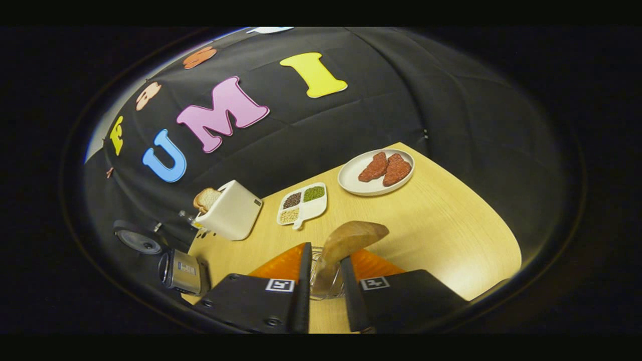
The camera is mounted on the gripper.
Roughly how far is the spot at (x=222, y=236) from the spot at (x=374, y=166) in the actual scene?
0.523m
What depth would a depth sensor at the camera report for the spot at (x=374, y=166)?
0.376m
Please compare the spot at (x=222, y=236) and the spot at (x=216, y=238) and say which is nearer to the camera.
The spot at (x=222, y=236)
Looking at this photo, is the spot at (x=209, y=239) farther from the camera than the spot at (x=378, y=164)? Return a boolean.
True
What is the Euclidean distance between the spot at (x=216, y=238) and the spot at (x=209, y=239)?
0.091m
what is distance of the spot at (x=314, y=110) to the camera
0.457m
